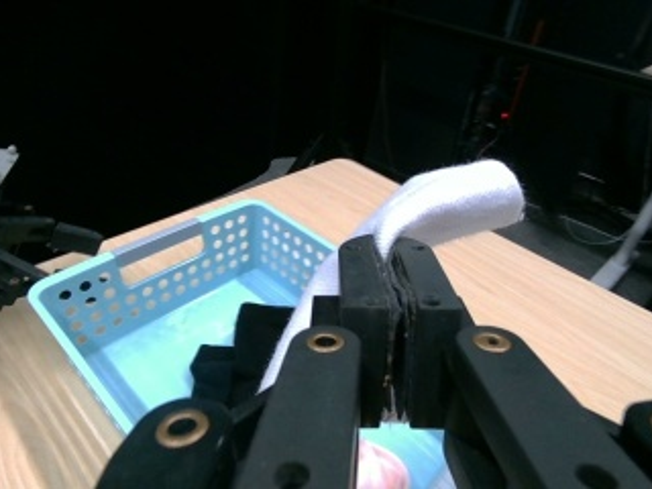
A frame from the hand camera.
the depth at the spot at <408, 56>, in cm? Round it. ~164 centimeters.
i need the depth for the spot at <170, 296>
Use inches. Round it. ~16 inches.
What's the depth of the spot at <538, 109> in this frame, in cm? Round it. ~165 centimeters.
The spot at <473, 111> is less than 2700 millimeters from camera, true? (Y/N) Y.
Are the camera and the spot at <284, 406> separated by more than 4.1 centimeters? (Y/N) Y.
